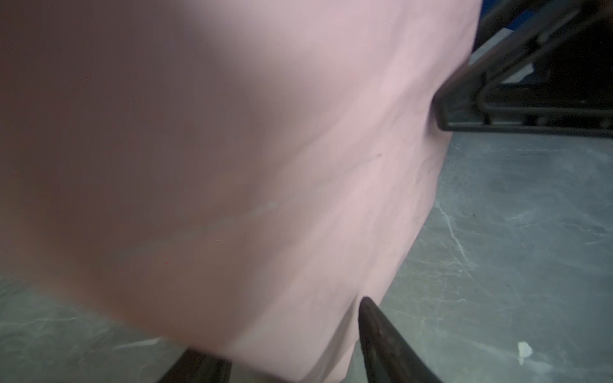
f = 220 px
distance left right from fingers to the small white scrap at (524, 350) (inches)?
5.5 inches right
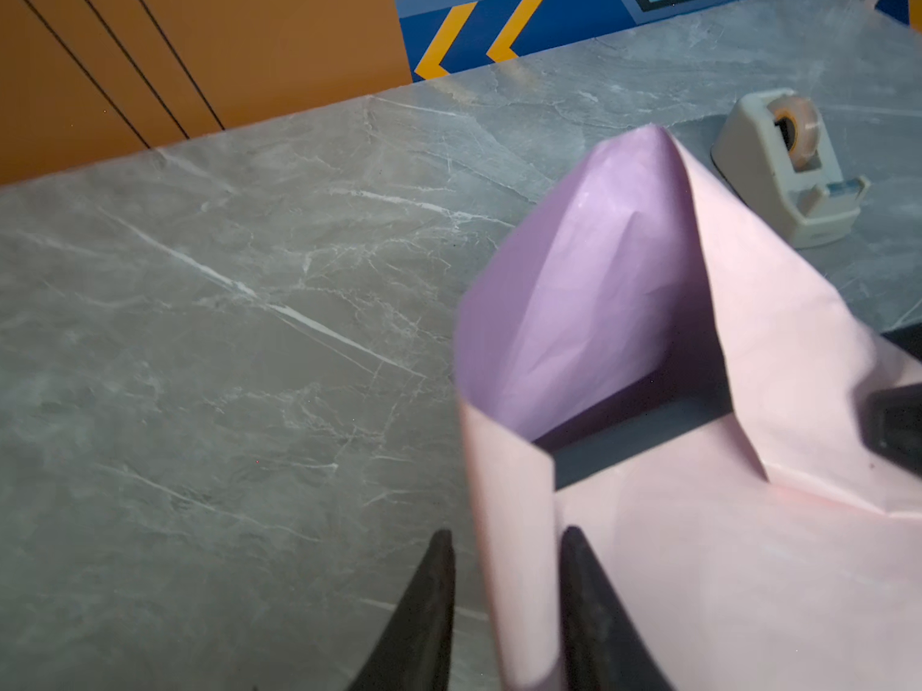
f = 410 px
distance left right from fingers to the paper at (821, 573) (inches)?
2.8 inches right
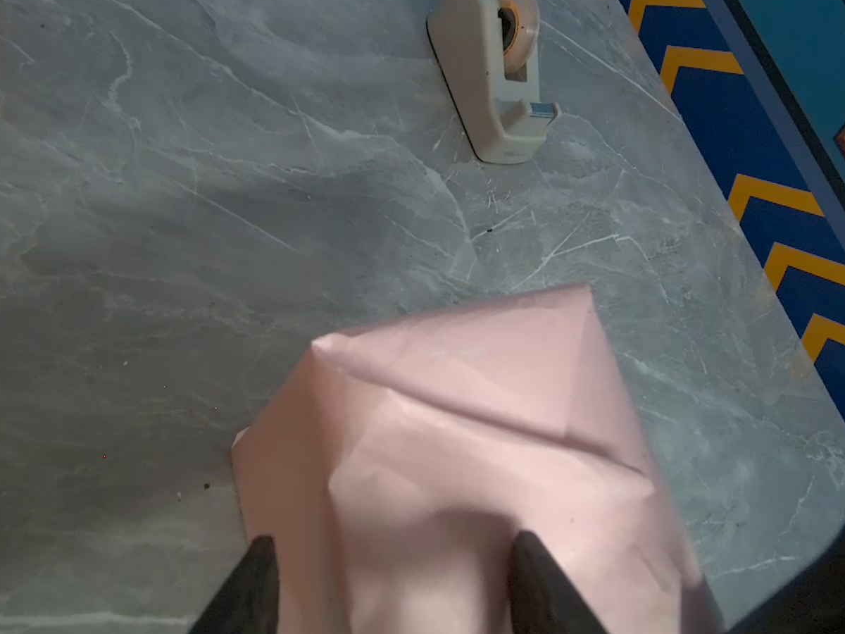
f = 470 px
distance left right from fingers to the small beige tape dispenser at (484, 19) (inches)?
2.5 inches right
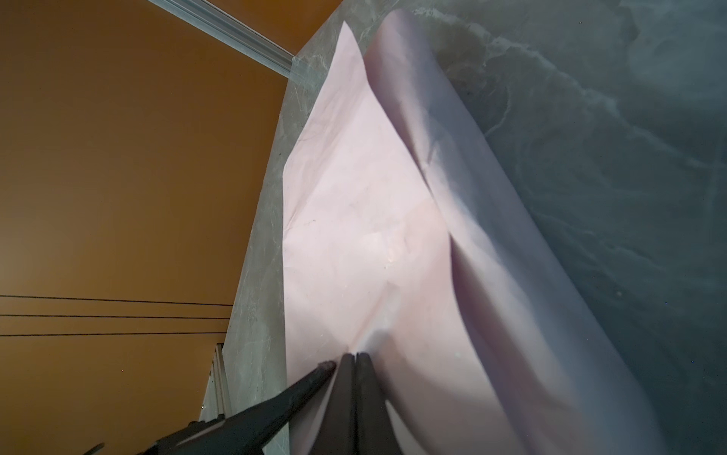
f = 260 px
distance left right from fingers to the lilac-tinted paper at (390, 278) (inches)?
0.6 inches right
